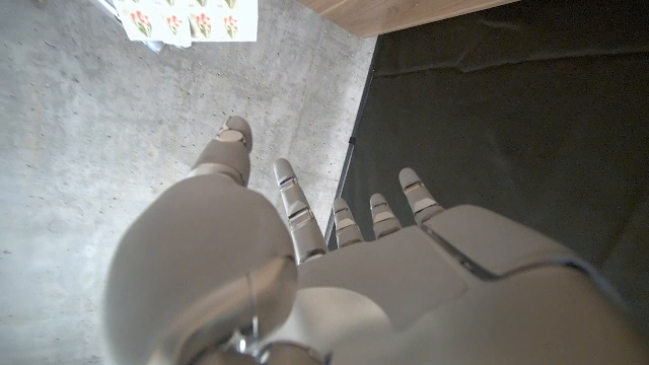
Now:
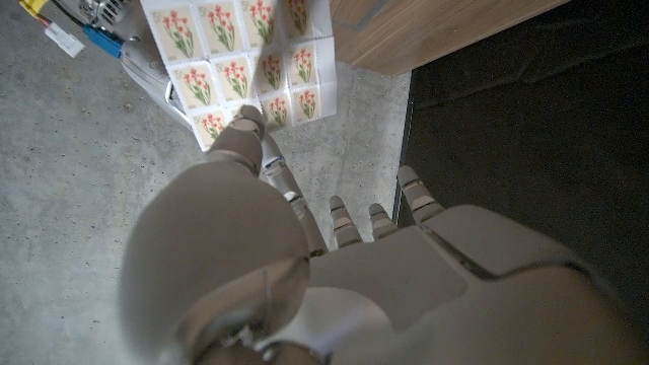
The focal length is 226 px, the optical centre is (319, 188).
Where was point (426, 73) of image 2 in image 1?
[387, 42]
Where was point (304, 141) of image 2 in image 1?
[262, 88]
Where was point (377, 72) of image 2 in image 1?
[345, 29]
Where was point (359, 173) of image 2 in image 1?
[315, 132]
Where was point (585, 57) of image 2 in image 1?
[505, 58]
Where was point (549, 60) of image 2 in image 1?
[481, 54]
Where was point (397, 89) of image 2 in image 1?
[361, 53]
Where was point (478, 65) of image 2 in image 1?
[431, 45]
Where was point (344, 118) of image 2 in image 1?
[306, 71]
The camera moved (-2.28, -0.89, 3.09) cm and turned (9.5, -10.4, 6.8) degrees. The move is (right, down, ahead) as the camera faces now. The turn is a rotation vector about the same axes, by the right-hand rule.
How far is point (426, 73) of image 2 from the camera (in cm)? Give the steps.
Match in image 1: (387, 42)
Lens distortion: small, but non-square pixels can throw off triangulation
Estimated depth ≈ 70.6 cm
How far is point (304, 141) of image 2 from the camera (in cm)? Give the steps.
Match in image 1: (262, 88)
Lens distortion: small, but non-square pixels can throw off triangulation
Estimated depth ≈ 78.6 cm
